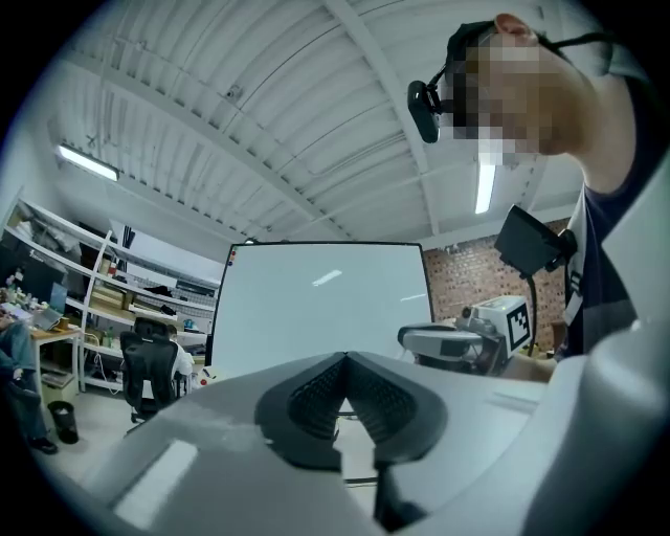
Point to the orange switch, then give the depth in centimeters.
I don't see any orange switch in this image.

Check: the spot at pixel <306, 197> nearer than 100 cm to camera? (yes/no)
No.

